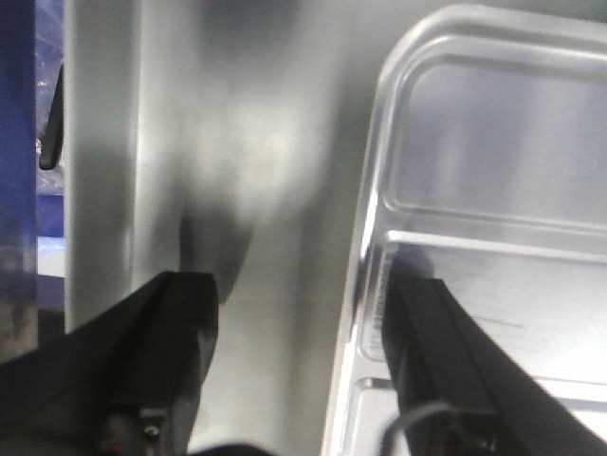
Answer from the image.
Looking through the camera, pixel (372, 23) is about 115 millimeters away.
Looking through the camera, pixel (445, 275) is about 127 millimeters away.
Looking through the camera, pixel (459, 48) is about 113 millimeters away.
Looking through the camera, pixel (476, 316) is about 130 millimeters away.
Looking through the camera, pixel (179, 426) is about 86 millimeters away.
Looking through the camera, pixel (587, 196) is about 121 millimeters away.
